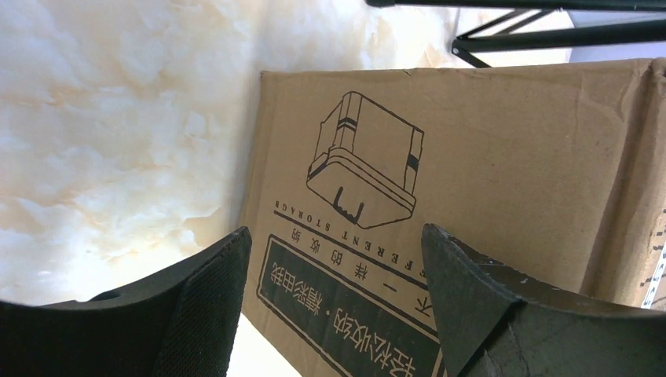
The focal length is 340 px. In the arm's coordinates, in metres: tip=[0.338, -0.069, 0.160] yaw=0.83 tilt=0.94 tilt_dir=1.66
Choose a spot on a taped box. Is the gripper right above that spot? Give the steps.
Taped box: at (512, 155)
Where the gripper would land: (205, 181)
Error right in the image ~ 0.038 m
Error up in the image ~ 0.036 m
Image right, in the arm's axes = (cos(yaw), sin(yaw)) = (cos(0.83), sin(0.83)) = (0.675, 0.738)
Image up, in the arm's axes = (-sin(yaw), cos(yaw)) = (-0.738, 0.675)
Move = error right * image right + error up * image up = 0.038 * (0.675, 0.738) + 0.036 * (-0.738, 0.675) = (-0.001, 0.052) m
Goal = tip + move = (0.338, -0.069) + (-0.001, 0.052) = (0.337, -0.017) m
Length of the move = sqrt((-0.001)**2 + 0.052**2) = 0.052 m
Lined up (within 0.02 m)? 0.052 >= 0.02, so no
